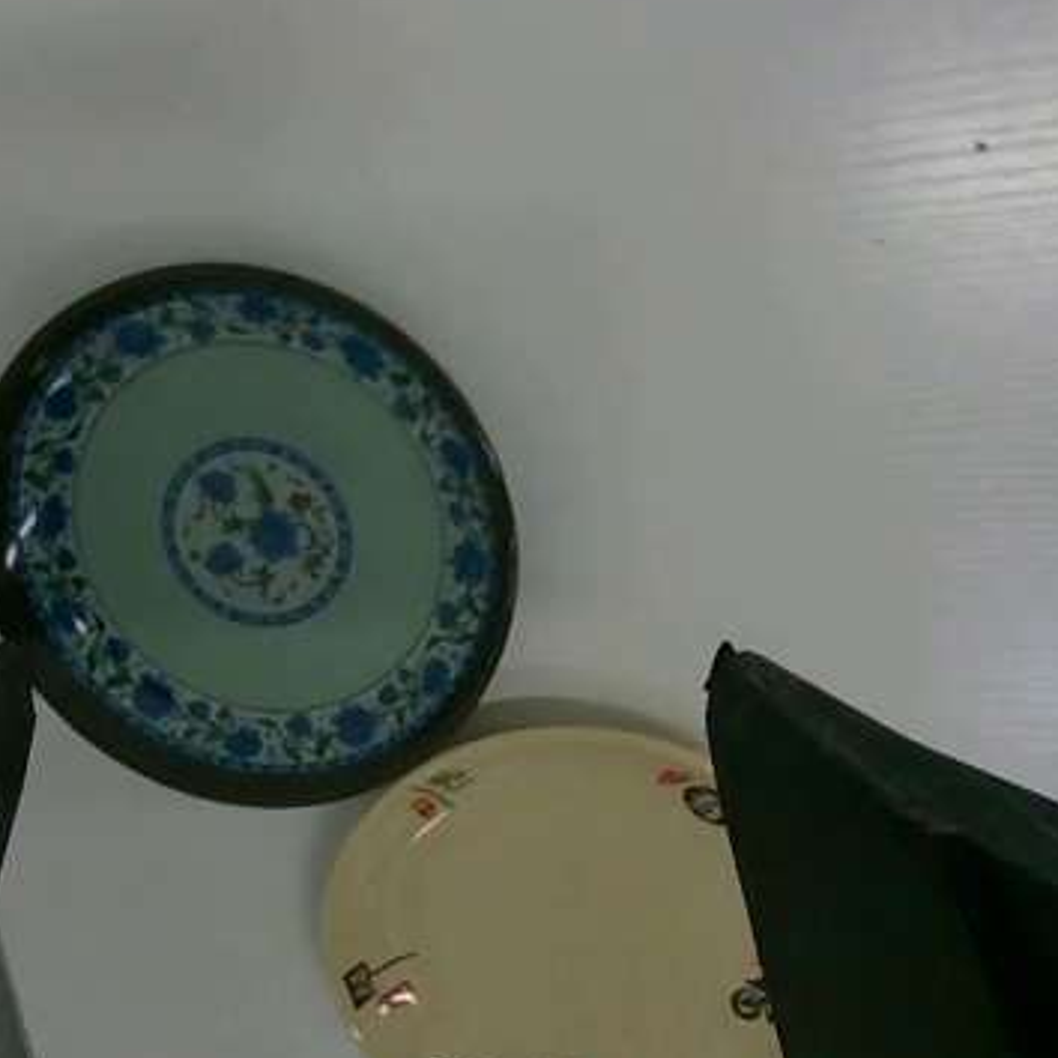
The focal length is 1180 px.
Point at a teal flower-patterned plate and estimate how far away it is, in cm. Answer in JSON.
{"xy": [243, 512], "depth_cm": 31.9}
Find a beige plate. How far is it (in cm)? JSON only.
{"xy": [542, 960], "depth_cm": 34.7}
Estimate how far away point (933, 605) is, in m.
0.29
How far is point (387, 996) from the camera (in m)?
0.35
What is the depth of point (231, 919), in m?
0.37
